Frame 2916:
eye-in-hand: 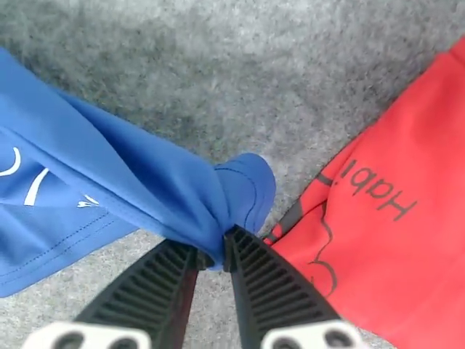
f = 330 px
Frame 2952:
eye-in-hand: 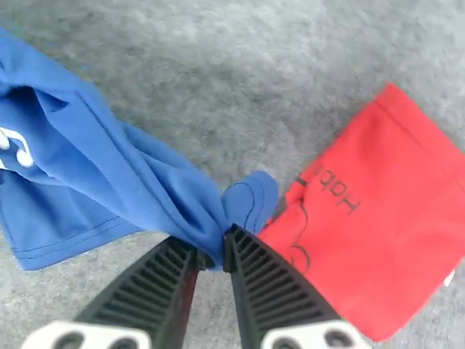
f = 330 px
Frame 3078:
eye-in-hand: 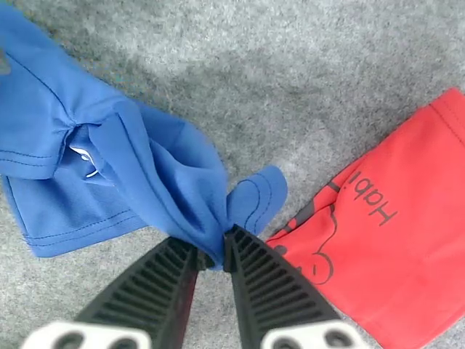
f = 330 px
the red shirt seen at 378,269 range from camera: 26 cm
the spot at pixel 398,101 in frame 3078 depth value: 24 cm
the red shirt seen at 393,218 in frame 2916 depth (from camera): 19 cm
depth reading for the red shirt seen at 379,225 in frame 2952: 27 cm
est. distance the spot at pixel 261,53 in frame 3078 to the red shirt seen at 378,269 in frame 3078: 18 cm
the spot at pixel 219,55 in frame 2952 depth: 26 cm
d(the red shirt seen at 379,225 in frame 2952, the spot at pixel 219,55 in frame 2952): 19 cm
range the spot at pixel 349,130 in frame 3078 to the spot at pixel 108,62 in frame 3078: 18 cm
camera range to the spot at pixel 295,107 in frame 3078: 24 cm
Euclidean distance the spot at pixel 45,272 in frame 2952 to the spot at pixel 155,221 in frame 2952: 20 cm
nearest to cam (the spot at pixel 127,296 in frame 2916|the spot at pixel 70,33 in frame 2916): the spot at pixel 127,296 in frame 2916
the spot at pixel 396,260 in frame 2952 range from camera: 27 cm
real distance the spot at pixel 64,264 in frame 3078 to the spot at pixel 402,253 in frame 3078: 26 cm
